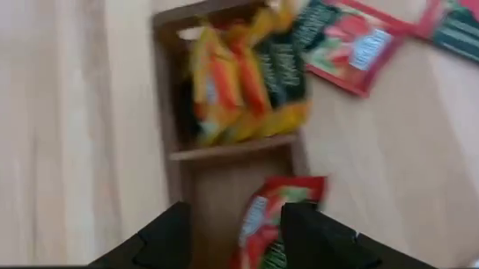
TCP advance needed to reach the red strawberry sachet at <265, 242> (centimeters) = 2.2
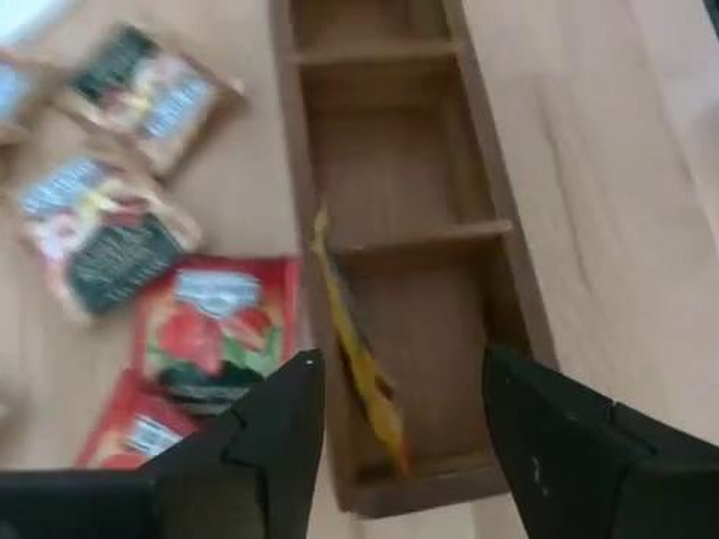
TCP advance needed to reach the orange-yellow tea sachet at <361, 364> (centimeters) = 3.7
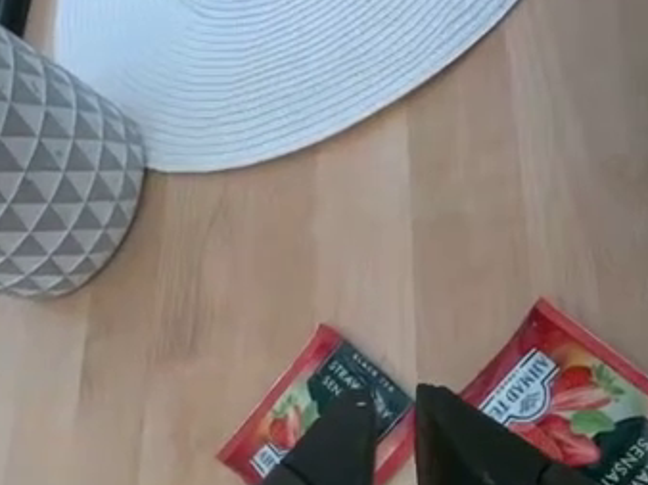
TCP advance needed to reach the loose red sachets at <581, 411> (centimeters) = 9.0
